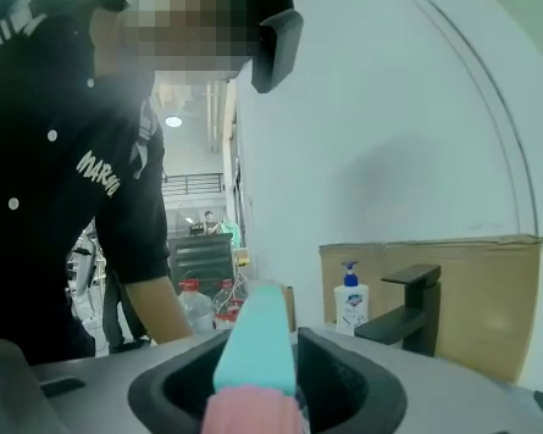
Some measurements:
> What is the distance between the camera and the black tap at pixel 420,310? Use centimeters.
That's 20 cm.
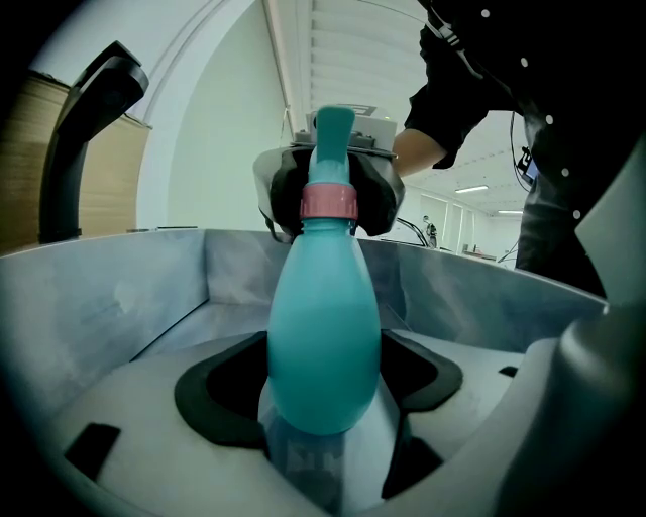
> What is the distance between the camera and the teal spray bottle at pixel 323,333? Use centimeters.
That's 6 cm.
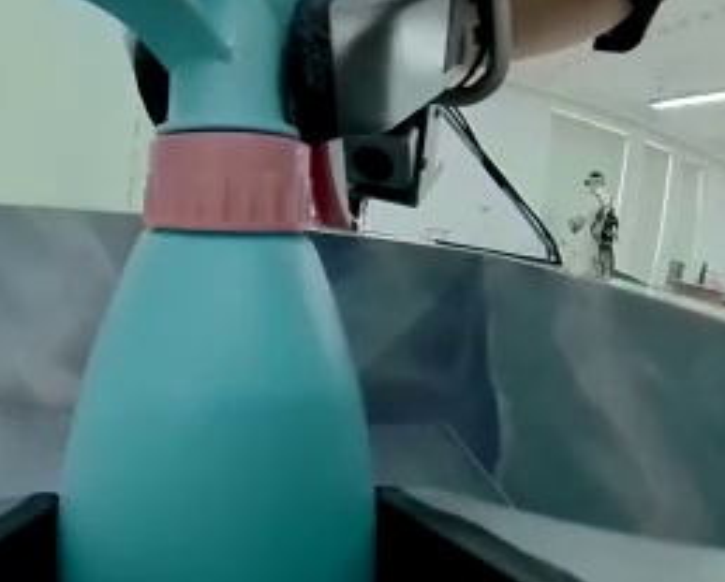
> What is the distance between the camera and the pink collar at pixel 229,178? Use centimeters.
That's 8 cm.
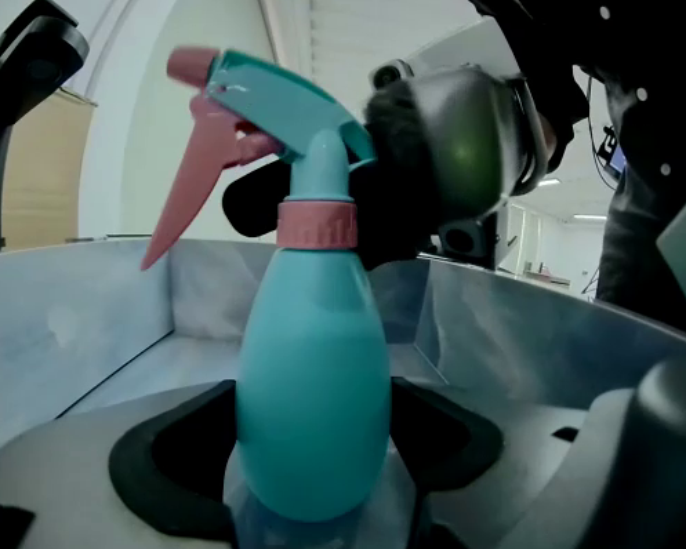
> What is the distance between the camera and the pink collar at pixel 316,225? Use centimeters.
That's 7 cm.
